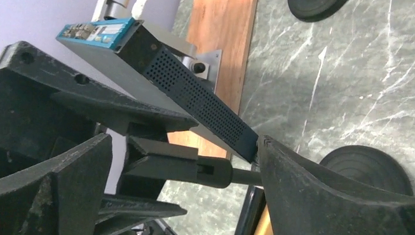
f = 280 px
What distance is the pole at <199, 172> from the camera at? The pole at <199, 172> sits about 17.3 cm away.
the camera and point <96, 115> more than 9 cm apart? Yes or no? Yes.
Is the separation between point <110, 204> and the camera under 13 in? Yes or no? Yes.
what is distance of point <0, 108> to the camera Its depth is about 15.1 cm.
